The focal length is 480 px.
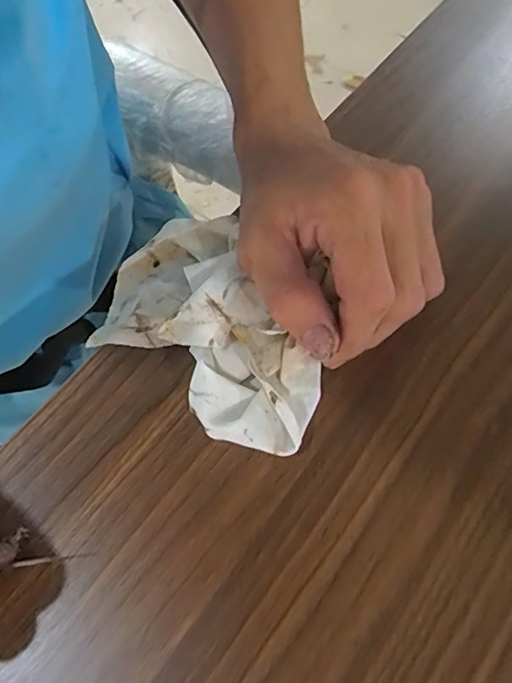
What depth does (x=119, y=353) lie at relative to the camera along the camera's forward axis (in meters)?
0.245

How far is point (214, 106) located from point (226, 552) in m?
0.319

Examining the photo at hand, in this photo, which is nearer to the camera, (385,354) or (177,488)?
(177,488)

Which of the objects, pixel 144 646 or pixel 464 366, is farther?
pixel 464 366

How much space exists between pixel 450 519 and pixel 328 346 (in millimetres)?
89

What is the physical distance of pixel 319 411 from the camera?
0.744ft

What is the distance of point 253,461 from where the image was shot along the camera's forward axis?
216 millimetres

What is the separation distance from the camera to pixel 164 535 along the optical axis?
0.207m

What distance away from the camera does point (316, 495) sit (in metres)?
0.211

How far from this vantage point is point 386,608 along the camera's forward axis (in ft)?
0.620

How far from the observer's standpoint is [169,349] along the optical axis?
0.800ft

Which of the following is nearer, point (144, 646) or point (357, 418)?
point (144, 646)

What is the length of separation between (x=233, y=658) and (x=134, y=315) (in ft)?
0.525

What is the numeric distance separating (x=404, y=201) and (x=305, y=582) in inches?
6.28

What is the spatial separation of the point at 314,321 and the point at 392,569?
104mm

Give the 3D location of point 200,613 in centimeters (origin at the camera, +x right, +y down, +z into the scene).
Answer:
(-2.2, 10.9, 19.4)

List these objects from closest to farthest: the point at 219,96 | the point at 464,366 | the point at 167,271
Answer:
1. the point at 464,366
2. the point at 167,271
3. the point at 219,96

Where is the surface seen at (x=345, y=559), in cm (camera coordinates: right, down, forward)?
(3.7, 8.9, 19.8)

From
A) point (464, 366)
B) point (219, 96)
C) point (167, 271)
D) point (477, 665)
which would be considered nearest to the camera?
point (477, 665)

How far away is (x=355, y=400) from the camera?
0.228 metres

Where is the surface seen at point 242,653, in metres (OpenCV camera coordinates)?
(-0.005, 0.120, 0.186)

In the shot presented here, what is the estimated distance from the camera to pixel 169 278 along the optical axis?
259 mm

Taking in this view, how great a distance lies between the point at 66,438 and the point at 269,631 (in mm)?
123
